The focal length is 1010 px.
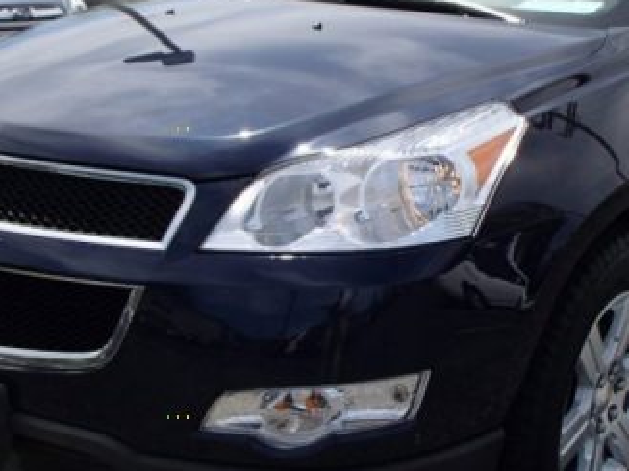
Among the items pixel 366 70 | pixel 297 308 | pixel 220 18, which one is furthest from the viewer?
pixel 220 18

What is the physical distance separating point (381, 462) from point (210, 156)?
647mm

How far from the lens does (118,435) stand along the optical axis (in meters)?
1.90

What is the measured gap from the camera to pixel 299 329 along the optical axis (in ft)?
5.85

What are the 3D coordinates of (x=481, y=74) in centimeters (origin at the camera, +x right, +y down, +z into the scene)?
(37, -35, 218)

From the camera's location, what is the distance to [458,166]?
6.30 ft

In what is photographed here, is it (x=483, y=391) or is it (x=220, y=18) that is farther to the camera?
(x=220, y=18)

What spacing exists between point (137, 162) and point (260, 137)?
0.77ft

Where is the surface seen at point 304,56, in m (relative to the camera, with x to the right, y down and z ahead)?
(-0.02, -0.41, 2.33)

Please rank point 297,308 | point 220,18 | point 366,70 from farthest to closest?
1. point 220,18
2. point 366,70
3. point 297,308

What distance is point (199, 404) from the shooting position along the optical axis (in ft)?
6.04

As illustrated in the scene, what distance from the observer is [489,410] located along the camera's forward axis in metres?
1.94

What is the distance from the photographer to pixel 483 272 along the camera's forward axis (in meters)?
1.87

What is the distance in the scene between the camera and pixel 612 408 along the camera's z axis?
7.80 ft

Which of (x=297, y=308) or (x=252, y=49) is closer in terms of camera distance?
(x=297, y=308)

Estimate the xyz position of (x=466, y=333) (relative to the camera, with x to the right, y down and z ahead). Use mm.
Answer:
(282, 182, 1861)

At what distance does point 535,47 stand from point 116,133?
1.00 metres

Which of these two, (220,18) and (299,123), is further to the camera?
(220,18)

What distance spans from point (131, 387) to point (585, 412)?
1.03 metres

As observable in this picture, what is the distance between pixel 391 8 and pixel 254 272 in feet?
4.05

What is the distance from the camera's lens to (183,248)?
184cm

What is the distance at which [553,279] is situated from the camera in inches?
77.9

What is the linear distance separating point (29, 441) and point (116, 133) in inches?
24.1
